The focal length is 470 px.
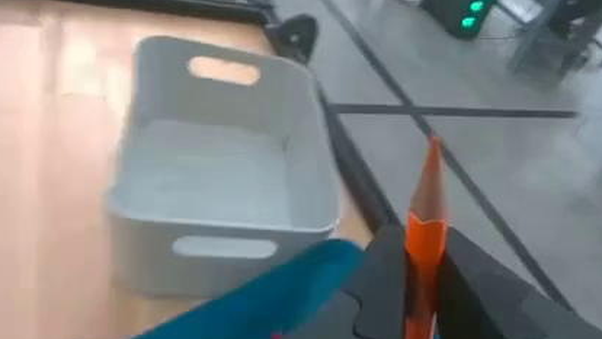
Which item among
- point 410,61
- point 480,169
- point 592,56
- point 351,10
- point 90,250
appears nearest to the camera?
point 90,250

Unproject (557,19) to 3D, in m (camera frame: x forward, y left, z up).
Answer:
(3.056, -1.771, 1.038)

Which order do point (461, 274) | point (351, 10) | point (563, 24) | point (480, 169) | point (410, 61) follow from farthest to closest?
1. point (563, 24)
2. point (351, 10)
3. point (410, 61)
4. point (480, 169)
5. point (461, 274)

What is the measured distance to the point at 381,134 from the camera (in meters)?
1.99

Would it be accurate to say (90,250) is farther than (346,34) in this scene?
No

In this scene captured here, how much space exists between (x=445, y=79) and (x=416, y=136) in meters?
0.68

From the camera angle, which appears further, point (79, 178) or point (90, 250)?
point (79, 178)

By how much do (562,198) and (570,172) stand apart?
0.27 metres

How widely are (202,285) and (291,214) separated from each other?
0.314ft

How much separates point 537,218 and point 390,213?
1729 mm

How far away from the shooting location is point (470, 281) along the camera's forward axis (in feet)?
0.23

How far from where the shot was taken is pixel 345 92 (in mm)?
2153

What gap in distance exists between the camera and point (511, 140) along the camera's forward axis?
2.27 metres

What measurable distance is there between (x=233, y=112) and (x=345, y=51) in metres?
2.09

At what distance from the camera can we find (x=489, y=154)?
83.55 inches

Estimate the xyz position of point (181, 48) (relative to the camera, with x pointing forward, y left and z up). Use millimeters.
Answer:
(405, 97, 99)

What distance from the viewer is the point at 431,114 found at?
7.304 ft

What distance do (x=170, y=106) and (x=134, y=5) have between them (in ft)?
0.63

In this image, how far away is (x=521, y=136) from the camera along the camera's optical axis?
2340 mm

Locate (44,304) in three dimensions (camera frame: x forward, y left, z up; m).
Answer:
(0.290, 0.146, -0.078)

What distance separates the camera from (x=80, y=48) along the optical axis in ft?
1.55

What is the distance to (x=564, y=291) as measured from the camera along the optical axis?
1597 mm

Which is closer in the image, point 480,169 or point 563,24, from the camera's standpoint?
point 480,169
